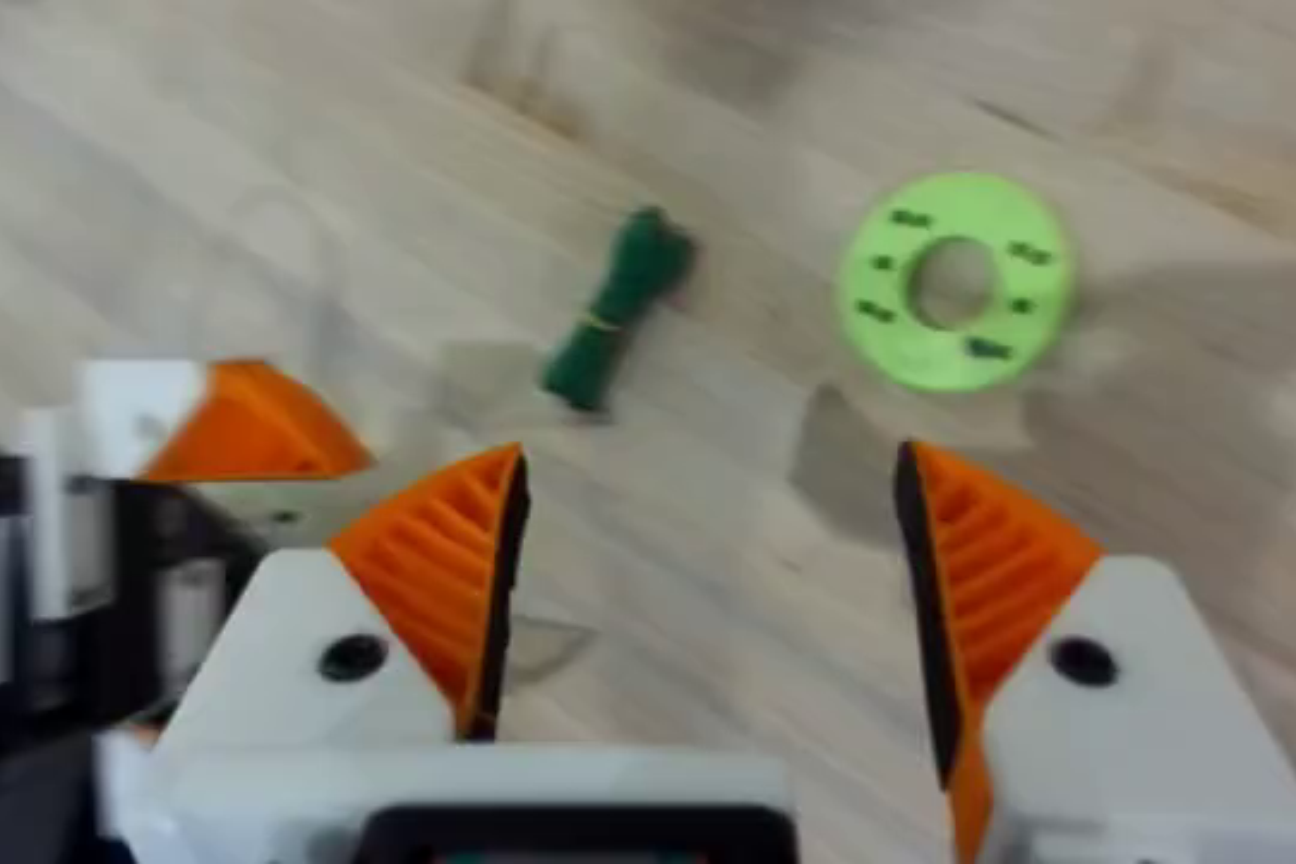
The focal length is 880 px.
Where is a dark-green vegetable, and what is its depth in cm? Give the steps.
Pixel: (615, 306)
Opposite edges: (562, 397), (671, 224)
Apparent size = sqrt((671 - 562)^2 + (397 - 224)^2) = 204 px
Actual size ≈ 9.4 cm
Depth = focal length * actual size / apparent size = 880 * 9.4 / 204 = 40.5 cm
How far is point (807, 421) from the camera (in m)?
0.394
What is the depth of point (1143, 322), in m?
0.342
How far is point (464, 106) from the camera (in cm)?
44.4
